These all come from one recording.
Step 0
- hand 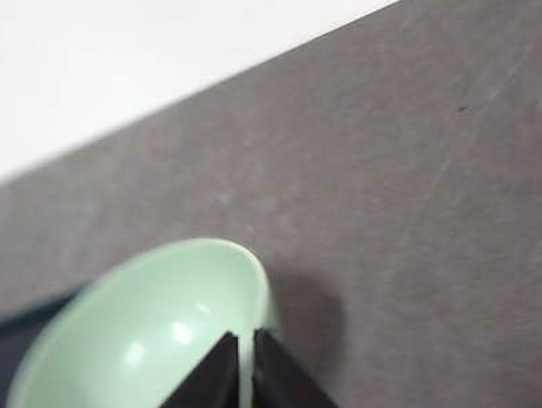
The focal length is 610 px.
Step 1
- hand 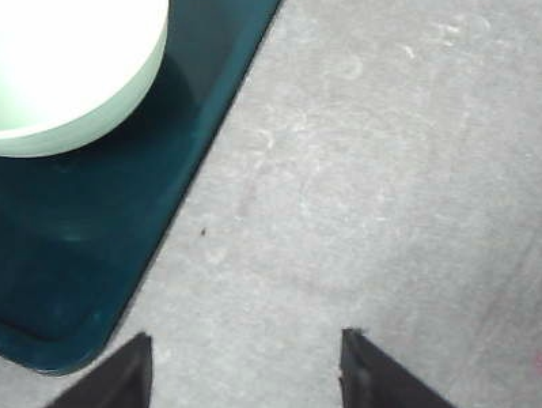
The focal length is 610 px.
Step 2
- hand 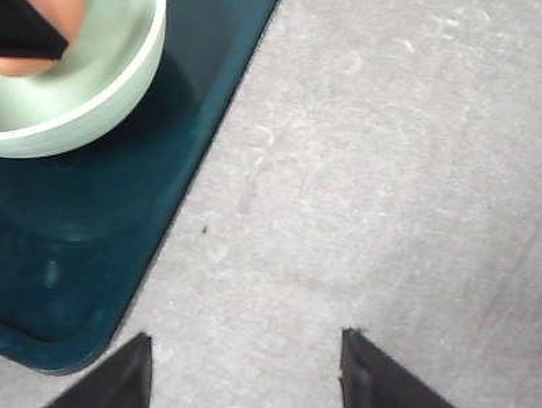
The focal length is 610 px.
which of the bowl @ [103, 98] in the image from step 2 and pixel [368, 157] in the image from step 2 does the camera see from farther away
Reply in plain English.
Pixel [368, 157] in the image from step 2 is further.
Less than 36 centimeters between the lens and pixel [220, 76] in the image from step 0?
no
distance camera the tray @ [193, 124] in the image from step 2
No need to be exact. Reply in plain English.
Approximately 31 centimeters.
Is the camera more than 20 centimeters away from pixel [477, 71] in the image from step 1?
yes
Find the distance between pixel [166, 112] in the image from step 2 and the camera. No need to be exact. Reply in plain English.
Looks like 31 centimeters.
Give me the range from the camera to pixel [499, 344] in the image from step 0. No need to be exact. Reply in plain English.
Roughly 27 centimeters.
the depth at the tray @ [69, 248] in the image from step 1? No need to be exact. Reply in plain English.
The depth is 29 centimeters.
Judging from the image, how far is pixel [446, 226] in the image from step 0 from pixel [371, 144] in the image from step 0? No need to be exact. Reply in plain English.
Best guess: 13 centimeters.
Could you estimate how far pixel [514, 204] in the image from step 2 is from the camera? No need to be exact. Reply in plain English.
Maybe 29 centimeters.
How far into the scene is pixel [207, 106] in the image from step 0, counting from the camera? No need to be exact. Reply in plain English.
Around 68 centimeters.
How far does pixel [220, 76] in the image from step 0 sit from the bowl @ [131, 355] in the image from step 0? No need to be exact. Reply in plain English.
Around 44 centimeters.
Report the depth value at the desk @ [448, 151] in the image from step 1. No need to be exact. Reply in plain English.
I'd estimate 31 centimeters.
